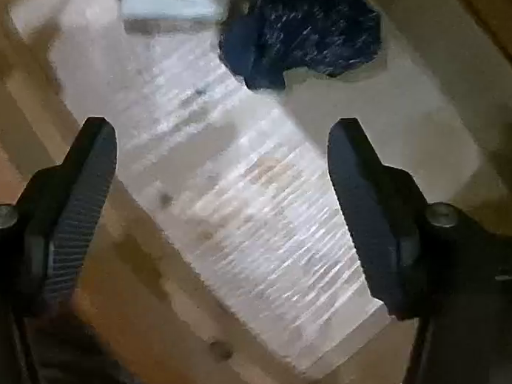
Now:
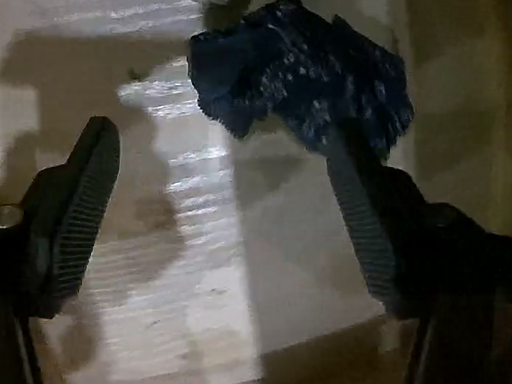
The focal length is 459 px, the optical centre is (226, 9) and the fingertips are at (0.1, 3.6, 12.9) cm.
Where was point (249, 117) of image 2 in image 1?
[278, 69]
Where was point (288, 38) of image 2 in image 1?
[269, 7]
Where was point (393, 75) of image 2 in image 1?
out of view
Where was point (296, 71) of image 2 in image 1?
[281, 19]
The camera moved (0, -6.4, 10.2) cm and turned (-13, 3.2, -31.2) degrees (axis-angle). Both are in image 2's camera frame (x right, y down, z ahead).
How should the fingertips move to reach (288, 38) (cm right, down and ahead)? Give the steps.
Same point in image 1: (269, 7)
Lens distortion: small
With the camera's turn undone = (269, 7) rotated by (13, -3.2, 31.2) degrees = (268, -77)
Disparity in y = -77 − 38 = -115 px
Pixels from centre = -77 − 9 = -86 px
Depth = (focal length × move down − pixels from centre × move ahead) / disparity = (459 × (-6.4) − (-86) × 10.2) / (-115) = (-2937.6 − (-877.2)) / (-115) = -2060.4 / (-115) = 17.9 cm
Right of the camera = (x − centre x) × depth / focal length = (288 − 226) × 17.9 / 459 = 2.4 cm
Down from the camera = (y − centre y) × depth / focal length = (38 − 9) × 17.9 / 459 = 1.1 cm
Offset = (right, down, depth) − fingertips = (2.4, 1.1, 17.9) − (0.1, 3.6, 12.9) = (2.3, -2.5, 5.0) cm
If I closed now, would that point be between the fingertips? no
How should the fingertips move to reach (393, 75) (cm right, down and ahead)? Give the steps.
Same point in image 1: out of view, so can't triangulate
Depth by eye ≈ 18.6 cm
Right of the camera ≈ 7.2 cm
Down from the camera ≈ 2.8 cm
Offset = (right, down, depth) − fingertips = (7.2, 2.8, 18.6) − (0.1, 3.6, 12.9) = (7.1, -0.8, 5.7) cm
If I closed now, would that point be between the fingertips? no
